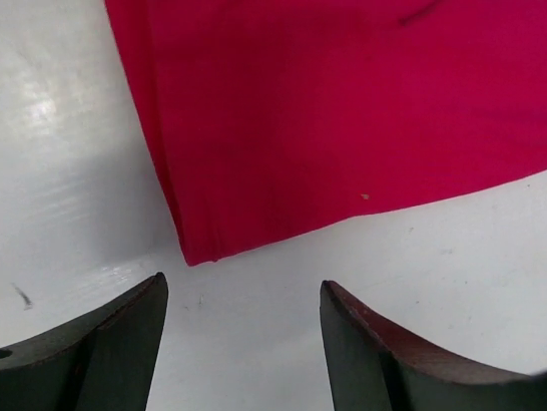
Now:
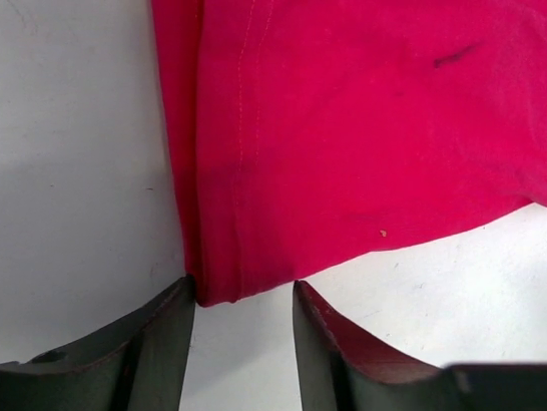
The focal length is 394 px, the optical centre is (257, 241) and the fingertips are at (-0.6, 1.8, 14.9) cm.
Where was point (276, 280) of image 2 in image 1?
[254, 242]
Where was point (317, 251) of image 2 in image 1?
[295, 216]
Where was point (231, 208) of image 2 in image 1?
[202, 182]
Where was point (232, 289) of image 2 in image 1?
[212, 251]
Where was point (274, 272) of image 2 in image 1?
[251, 236]
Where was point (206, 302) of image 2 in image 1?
[191, 261]
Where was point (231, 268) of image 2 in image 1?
[208, 233]
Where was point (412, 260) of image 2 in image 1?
[431, 222]
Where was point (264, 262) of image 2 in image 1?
[241, 227]
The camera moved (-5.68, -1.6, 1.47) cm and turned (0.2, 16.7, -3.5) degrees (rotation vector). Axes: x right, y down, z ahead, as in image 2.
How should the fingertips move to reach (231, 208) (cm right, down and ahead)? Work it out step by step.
Match in image 1: (202, 182)
Lens distortion: small
Without the rotation = (202, 182) rotated by (-0.2, -16.7, 3.5) degrees = (81, 171)
Disparity in x = 81 − 231 = -150 px
Pixels from centre = 81 − 257 = -176 px
Depth = (focal length × move right − pixels from centre × move ahead) ÷ disparity = (394 × (-5.68) − (-176) × 1.47) ÷ (-150) = (-2237.92 − (-258.72)) ÷ (-150) = -1979.2 ÷ (-150) = 13.2 cm
Right of the camera = (x − centre x) × depth ÷ focal length = (231 − 257) × 13.2 ÷ 394 = -0.9 cm
Down from the camera = (y − centre y) × depth ÷ focal length = (208 − 241) × 13.2 ÷ 394 = -1.1 cm
Offset = (right, down, depth) − fingertips = (-0.9, -1.1, 13.2) − (-0.6, 1.8, 14.9) = (-0.3, -2.9, -1.7) cm
Would closing now pinch that exact spot? no
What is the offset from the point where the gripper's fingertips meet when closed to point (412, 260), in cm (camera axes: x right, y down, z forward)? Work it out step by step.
Match in image 1: (431, 222)
Lens distortion: small
Without the rotation = (431, 222) rotated by (-0.2, -16.7, 3.5) degrees = (307, 231)
Disparity in x = 307 − 412 = -105 px
Pixels from centre = 307 − 257 = 50 px
Depth = (focal length × move right − pixels from centre × move ahead) ÷ disparity = (394 × (-5.68) − 50 × 1.47) ÷ (-105) = (-2237.92 − 73.5) ÷ (-105) = -2311.42 ÷ (-105) = 22.0 cm
Right of the camera = (x − centre x) × depth ÷ focal length = (412 − 257) × 22.0 ÷ 394 = 8.7 cm
Down from the camera = (y − centre y) × depth ÷ focal length = (260 − 241) × 22.0 ÷ 394 = 1.1 cm
Offset = (right, down, depth) − fingertips = (8.7, 1.1, 22.0) − (-0.6, 1.8, 14.9) = (9.3, -0.7, 7.1) cm
Would closing now pinch that exact spot? no
